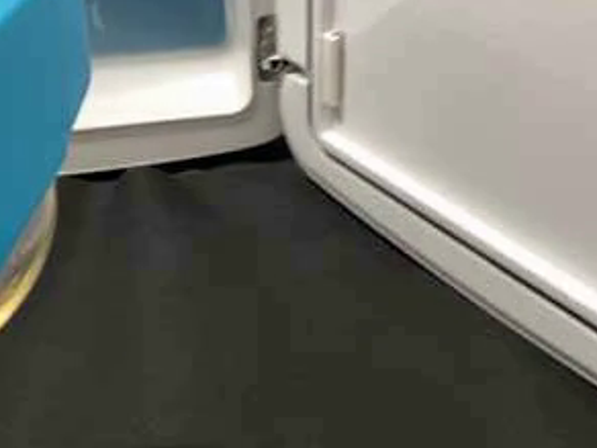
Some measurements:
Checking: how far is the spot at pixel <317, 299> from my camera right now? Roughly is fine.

approx. 0.38 metres

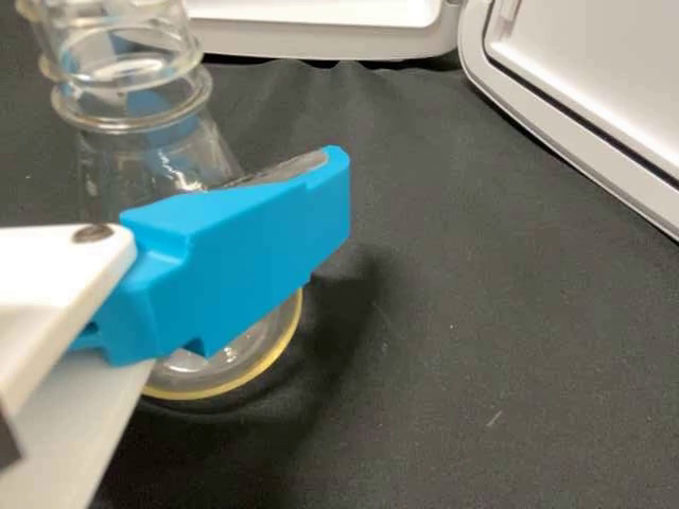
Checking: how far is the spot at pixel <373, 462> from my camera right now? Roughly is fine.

approx. 0.16 metres

